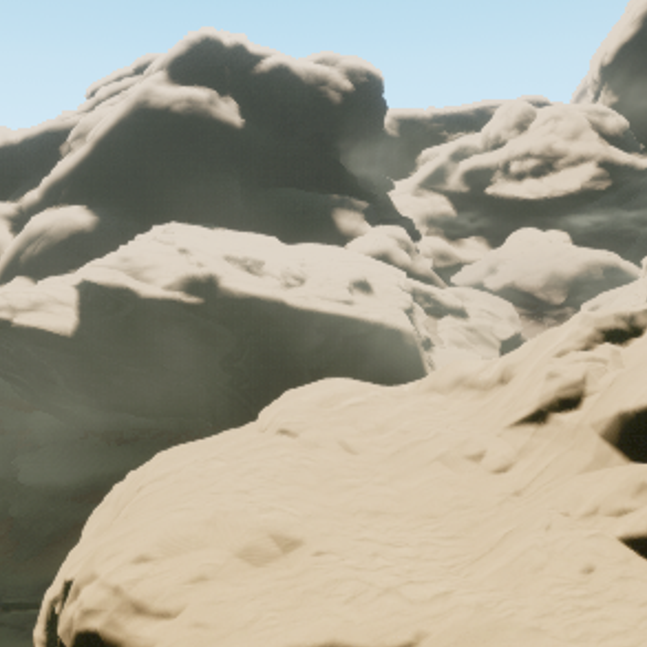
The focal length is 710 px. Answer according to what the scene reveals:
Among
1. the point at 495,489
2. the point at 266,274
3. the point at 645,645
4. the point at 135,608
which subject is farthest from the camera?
the point at 266,274

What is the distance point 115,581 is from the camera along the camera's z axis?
14193 millimetres

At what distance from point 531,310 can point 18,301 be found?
54670 millimetres

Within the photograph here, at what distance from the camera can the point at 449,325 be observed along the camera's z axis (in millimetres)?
62489

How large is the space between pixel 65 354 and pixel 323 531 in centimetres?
3532

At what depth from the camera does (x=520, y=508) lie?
16577 mm

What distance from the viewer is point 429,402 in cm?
2210

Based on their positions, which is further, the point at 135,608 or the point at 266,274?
the point at 266,274

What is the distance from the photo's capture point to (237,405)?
4966 centimetres

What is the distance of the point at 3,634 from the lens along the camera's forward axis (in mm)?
38061

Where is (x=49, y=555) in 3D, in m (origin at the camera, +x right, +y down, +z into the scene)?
(-18.10, 14.94, 46.40)

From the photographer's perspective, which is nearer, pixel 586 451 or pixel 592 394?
pixel 586 451

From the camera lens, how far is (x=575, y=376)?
19.5 metres

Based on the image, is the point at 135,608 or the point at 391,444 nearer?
the point at 135,608

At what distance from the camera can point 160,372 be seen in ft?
158

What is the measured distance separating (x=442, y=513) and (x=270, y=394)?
104 ft

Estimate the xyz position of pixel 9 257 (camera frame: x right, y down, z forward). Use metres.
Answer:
(-32.83, -6.97, 70.14)

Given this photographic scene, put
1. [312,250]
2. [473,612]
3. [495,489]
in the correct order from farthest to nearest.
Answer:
[312,250]
[495,489]
[473,612]

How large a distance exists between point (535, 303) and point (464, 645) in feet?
235

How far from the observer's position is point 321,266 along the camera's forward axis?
55.8m

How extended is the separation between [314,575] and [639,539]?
6293mm

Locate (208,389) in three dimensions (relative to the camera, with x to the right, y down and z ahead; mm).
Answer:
(-8276, 4441, 49631)

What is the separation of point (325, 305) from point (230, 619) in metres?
36.2
